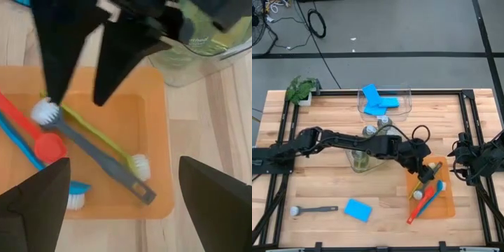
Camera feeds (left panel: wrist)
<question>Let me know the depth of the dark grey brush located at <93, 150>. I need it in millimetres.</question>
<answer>Approximately 310 mm.</answer>
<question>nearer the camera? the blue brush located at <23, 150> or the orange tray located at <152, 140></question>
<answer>That's the blue brush.</answer>
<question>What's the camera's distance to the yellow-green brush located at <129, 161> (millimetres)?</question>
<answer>Estimated at 312 mm.</answer>
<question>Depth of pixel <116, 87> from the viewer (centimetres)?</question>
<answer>Close to 19 cm.</answer>
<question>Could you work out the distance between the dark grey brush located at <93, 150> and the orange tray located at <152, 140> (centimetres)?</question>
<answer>9 cm or so.</answer>
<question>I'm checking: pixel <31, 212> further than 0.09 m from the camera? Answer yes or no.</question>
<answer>No</answer>
